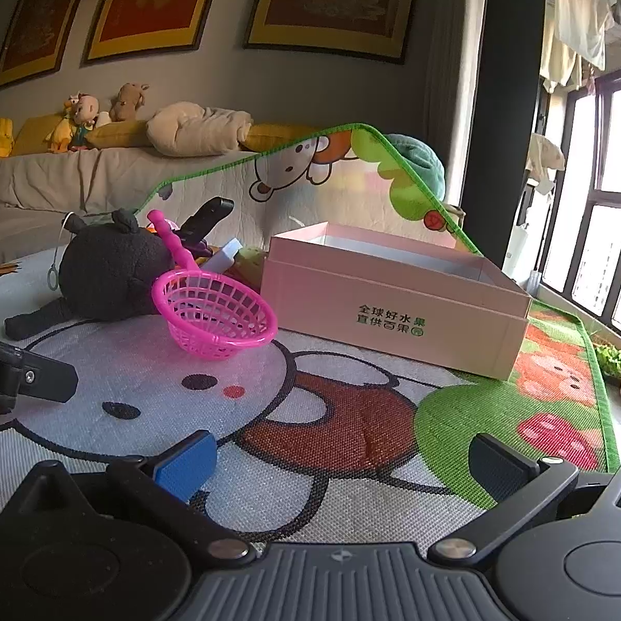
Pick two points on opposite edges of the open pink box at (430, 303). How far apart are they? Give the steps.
Actual span ≈ 19.4 cm
Endpoints: (264, 265), (527, 325)
Span in pixels = √((527 − 264)² + (325 − 265)²) = 270 px
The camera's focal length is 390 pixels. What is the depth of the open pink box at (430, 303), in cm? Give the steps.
Distance from the camera = focal length × actual span / span in pixels = 390 × 19.4 / 270 = 28.0 cm
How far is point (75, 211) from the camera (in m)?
1.280
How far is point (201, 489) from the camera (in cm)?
13.1
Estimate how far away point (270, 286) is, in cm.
27.3
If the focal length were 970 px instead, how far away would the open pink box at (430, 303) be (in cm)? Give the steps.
Distance from the camera = focal length × actual span / span in pixels = 970 × 19.4 / 270 = 69.7 cm
